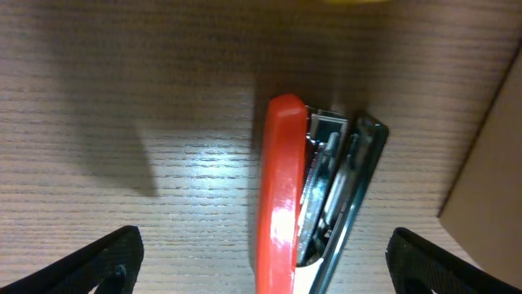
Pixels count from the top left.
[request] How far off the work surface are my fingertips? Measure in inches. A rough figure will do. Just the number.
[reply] 1
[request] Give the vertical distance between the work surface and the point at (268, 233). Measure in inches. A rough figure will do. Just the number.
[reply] 1
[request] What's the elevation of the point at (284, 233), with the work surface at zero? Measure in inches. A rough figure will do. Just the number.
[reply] 1
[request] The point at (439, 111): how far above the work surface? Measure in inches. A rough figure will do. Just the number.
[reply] 0
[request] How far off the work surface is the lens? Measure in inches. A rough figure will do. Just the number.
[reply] 4
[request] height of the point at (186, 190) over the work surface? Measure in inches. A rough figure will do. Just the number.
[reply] 0
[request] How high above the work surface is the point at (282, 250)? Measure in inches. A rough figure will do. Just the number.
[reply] 1
